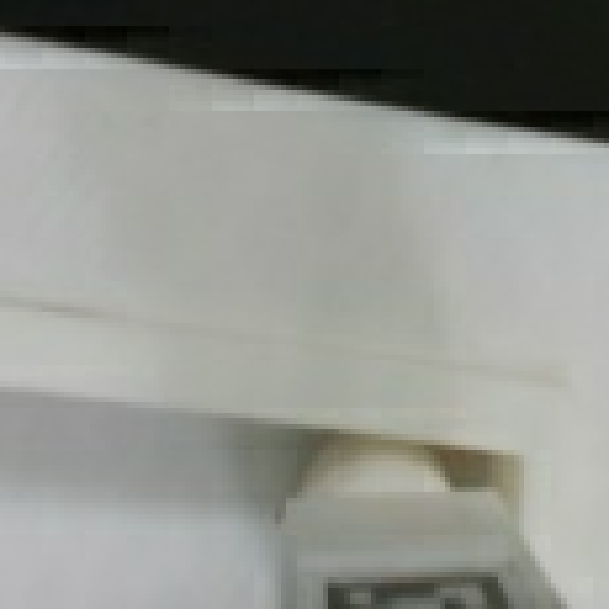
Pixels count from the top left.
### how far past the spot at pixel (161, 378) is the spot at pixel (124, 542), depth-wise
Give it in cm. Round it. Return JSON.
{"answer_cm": 3}

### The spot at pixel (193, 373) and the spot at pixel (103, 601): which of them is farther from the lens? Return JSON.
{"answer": "spot at pixel (103, 601)"}

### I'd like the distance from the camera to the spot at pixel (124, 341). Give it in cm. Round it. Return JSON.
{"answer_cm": 12}

